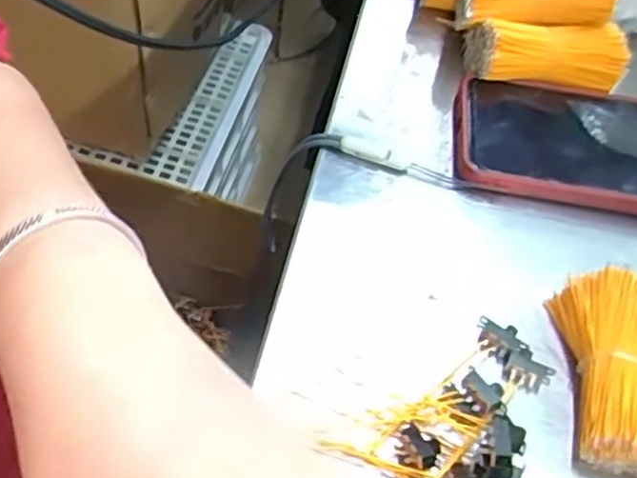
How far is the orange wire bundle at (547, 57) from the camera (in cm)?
40.5
